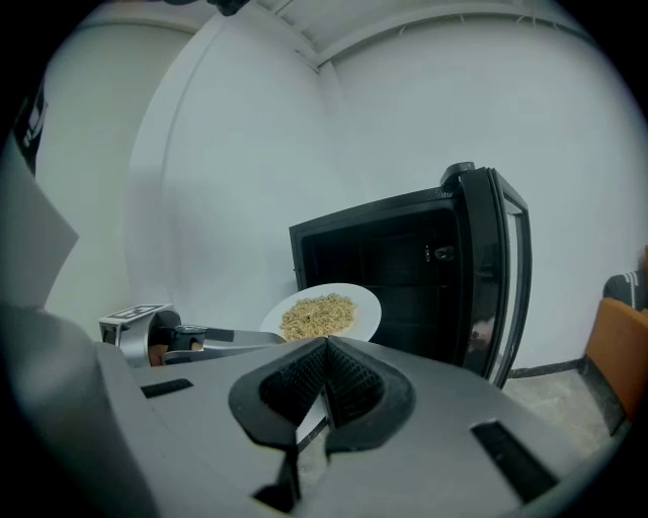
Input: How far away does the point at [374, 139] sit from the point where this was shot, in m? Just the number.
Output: 0.807
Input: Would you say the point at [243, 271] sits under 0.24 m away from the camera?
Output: No.
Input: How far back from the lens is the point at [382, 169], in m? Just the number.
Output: 0.821
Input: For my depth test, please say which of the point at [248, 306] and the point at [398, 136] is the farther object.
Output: point at [398, 136]
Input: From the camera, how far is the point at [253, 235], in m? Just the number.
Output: 0.498
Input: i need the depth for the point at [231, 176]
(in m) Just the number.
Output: 0.428
